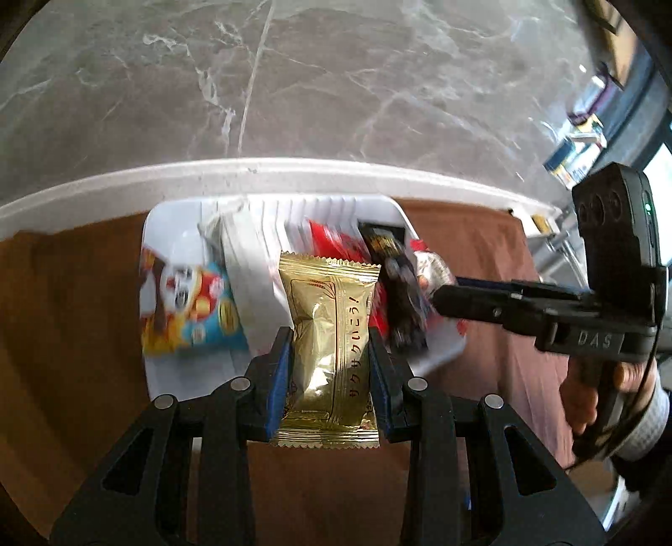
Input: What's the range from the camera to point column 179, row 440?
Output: It's about 0.059 m away.
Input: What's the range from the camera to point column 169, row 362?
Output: It's about 0.158 m away.
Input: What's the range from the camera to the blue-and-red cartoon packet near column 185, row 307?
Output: It's about 0.163 m away.
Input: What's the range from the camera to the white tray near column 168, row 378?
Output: It's about 0.153 m away.
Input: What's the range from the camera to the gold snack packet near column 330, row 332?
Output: It's about 0.116 m away.
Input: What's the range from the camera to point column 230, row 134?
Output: It's about 0.185 m away.
